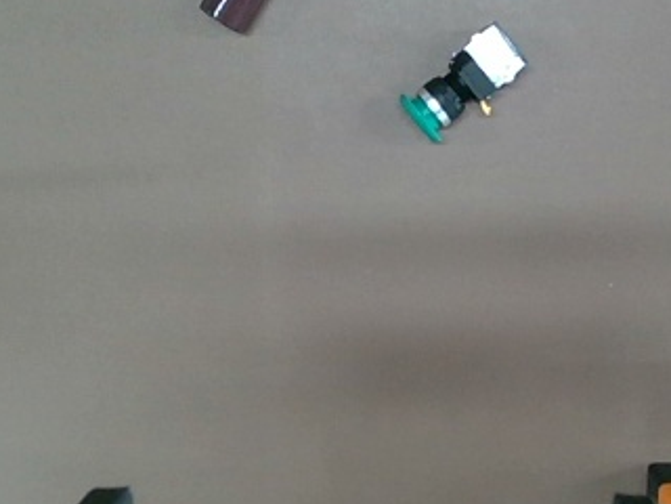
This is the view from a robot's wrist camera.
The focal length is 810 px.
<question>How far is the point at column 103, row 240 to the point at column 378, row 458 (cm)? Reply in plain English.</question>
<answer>Around 24.2 cm.</answer>
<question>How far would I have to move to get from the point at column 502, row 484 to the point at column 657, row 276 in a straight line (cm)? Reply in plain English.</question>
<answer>18.3 cm</answer>
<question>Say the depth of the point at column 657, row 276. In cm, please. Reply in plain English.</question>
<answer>It's about 52.7 cm away.</answer>
